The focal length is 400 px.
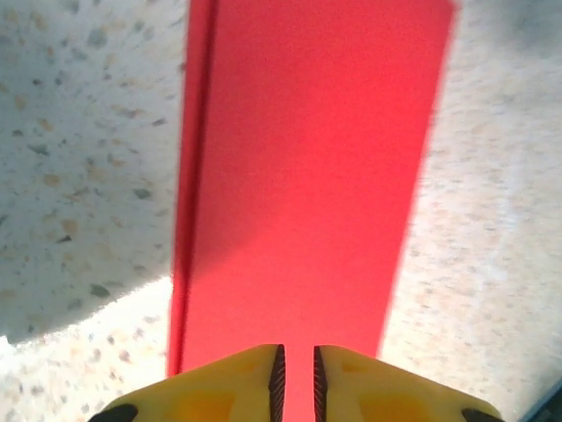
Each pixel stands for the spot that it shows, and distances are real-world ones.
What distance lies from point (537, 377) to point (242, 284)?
0.355m

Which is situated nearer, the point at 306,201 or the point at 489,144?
the point at 306,201

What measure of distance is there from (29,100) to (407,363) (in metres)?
0.194

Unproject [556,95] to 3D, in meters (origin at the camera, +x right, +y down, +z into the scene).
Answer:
(0.151, -0.063, 0.212)

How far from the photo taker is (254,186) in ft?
0.384

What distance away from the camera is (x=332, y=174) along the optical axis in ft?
0.437

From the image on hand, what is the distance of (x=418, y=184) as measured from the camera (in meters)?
0.162

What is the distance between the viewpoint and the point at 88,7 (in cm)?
8.2

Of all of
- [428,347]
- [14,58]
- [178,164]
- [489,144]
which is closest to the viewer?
[14,58]

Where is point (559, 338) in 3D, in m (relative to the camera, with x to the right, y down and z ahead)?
(0.257, 0.117, 0.354)

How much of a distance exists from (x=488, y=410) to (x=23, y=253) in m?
0.095

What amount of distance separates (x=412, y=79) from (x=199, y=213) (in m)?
0.091

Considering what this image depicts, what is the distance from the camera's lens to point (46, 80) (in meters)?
0.081

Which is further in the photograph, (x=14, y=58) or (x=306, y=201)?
(x=306, y=201)

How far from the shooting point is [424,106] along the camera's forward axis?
5.92 inches

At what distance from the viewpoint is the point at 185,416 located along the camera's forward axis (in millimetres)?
69

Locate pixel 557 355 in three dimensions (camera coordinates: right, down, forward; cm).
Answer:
(26.4, 13.8, 36.6)

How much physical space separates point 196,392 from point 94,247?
0.151 feet

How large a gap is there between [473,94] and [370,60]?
2.60 inches

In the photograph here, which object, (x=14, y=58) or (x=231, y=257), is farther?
(x=231, y=257)

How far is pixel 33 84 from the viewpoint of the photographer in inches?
3.17

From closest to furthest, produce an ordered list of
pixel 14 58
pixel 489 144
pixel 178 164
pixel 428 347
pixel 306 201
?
pixel 14 58, pixel 178 164, pixel 306 201, pixel 489 144, pixel 428 347

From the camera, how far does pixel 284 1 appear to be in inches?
4.17
